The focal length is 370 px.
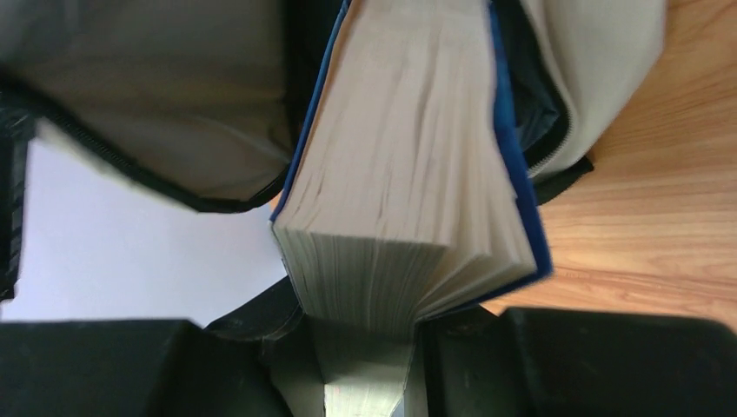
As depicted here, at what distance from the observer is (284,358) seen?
64mm

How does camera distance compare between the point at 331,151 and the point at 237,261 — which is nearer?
the point at 331,151

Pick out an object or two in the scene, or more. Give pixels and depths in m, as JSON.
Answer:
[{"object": "thick blue-covered paperback", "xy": [408, 174], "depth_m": 0.075}]

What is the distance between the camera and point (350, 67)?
91 mm

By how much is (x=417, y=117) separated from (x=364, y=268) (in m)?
0.035

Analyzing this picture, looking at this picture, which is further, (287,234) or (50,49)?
(50,49)

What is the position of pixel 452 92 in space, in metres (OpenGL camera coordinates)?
(0.021, 0.027, -0.087)

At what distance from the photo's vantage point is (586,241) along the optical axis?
0.214 meters

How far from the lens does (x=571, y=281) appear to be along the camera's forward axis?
0.760 ft

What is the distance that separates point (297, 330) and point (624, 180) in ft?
0.607

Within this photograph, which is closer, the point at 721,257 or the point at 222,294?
the point at 721,257

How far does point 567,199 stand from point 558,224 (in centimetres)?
1.9

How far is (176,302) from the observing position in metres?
0.775

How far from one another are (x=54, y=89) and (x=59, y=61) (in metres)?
0.013

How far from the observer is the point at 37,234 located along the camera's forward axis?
2.203ft

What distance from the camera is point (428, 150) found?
78 mm

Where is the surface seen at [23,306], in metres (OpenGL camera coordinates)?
(-0.612, -0.179, -0.662)

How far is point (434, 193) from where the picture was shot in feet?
0.238
